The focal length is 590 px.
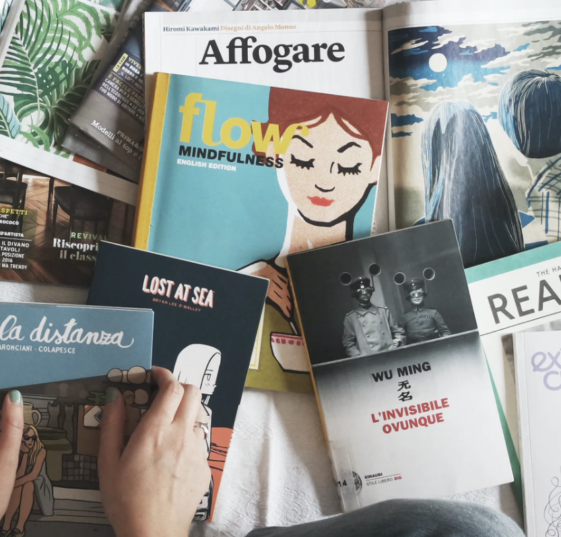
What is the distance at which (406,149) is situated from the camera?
0.70m

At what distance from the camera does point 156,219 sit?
671 mm

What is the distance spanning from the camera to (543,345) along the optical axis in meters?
0.70

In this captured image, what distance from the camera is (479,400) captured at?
686 millimetres

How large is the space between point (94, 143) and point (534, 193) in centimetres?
52

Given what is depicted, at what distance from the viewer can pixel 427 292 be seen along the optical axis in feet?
2.25

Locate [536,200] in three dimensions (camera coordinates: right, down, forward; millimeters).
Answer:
(302, -81, 705)

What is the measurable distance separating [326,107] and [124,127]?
236mm

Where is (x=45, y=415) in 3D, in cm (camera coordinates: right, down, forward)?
(-25, 15, 63)

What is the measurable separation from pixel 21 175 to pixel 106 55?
6.7 inches

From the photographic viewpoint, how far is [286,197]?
0.69 m

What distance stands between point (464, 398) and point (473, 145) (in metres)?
0.29

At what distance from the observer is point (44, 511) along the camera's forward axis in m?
0.63

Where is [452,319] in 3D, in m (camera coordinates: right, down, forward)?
(0.20, 0.06, 0.69)

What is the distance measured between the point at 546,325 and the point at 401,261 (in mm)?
191

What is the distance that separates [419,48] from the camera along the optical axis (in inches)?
27.3

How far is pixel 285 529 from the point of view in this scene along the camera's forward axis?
0.64m

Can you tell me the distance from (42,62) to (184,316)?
34cm
